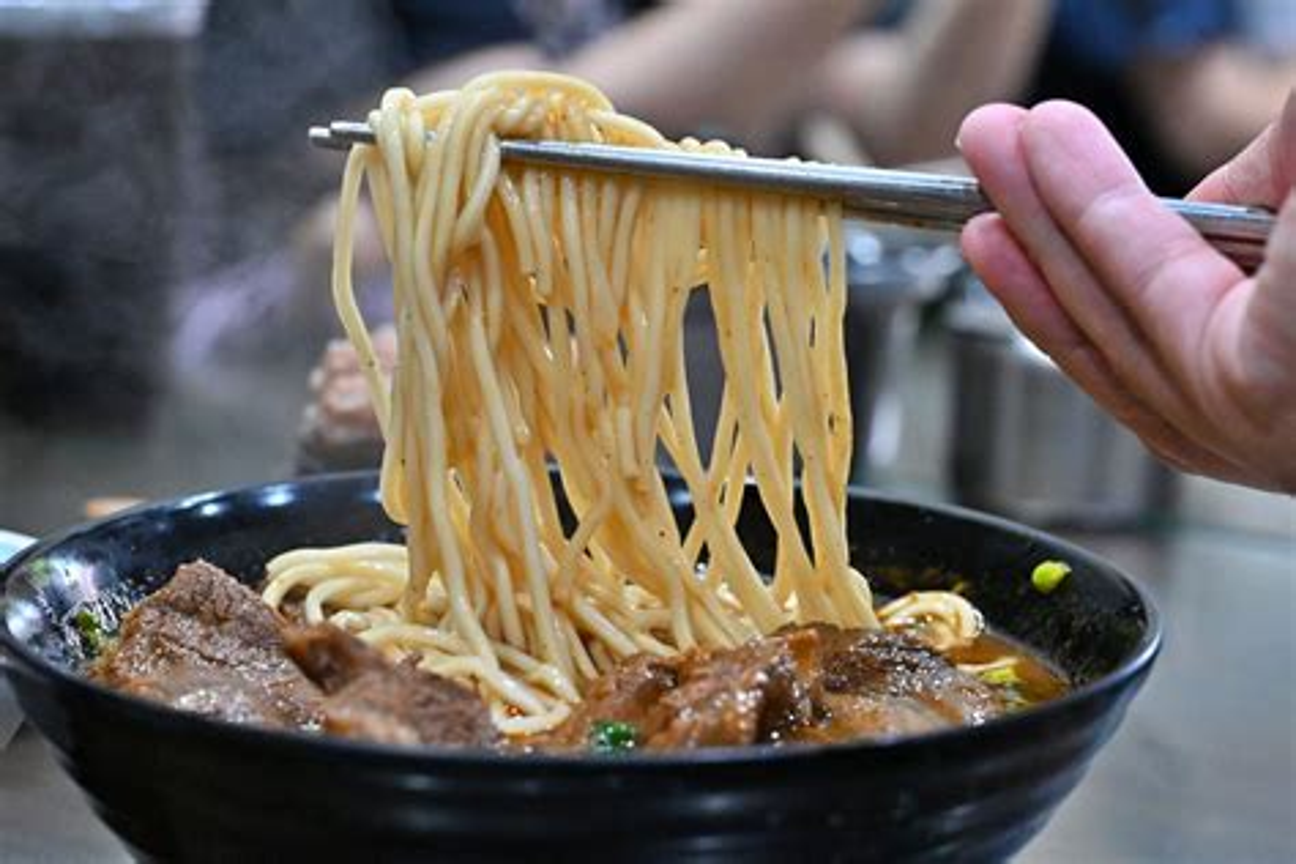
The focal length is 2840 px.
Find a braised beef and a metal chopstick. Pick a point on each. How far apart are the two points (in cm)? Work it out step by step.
Braised beef: at (786, 690), depth ≈ 49.0 cm
Metal chopstick: at (843, 187), depth ≈ 52.4 cm
Difference in the image plane ≈ 9.0 cm
Depth difference = 52.4 - 49.0 = 3.4 cm
Straight-line distance = √(difference in the image plane² + depth difference²) = √(9.0² + 3.4²) = 9.6 cm
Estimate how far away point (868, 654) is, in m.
0.534
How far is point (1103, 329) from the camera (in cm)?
50.1
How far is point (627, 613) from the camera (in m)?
0.561
